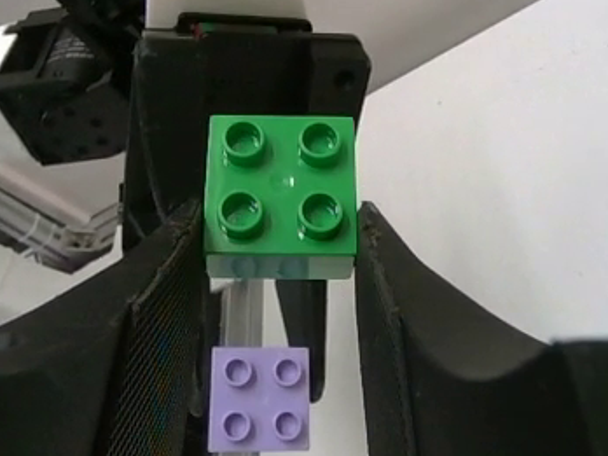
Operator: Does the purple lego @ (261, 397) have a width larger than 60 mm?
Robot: no
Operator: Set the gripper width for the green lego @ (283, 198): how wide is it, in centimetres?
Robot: Somewhere near 3.0 cm.
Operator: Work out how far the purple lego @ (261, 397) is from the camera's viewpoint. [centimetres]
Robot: Roughly 21.5 cm.
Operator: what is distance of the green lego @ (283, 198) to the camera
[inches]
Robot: Its depth is about 5.5 in.
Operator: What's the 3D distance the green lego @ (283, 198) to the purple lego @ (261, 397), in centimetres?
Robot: Best guess: 10.4 cm.
